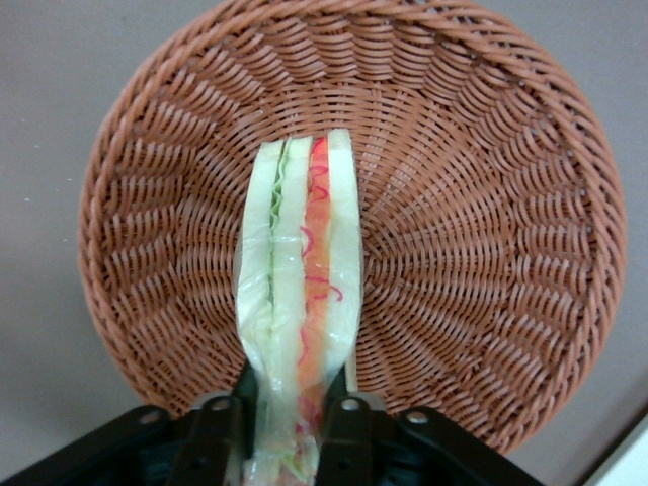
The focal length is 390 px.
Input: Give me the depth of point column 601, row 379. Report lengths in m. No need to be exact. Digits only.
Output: 0.28
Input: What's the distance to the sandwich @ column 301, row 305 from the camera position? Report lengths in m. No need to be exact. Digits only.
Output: 0.15
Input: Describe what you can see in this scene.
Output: A black gripper holds a sandwich in clear wrapping, with white bread and green, orange-red and pink layers showing. Beneath it is a round, brown woven basket on a plain grey surface.
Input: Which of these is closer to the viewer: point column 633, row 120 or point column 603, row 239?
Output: point column 603, row 239
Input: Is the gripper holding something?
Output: Yes, it is.
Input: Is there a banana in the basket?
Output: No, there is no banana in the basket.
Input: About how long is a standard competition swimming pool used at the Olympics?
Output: 50 metres
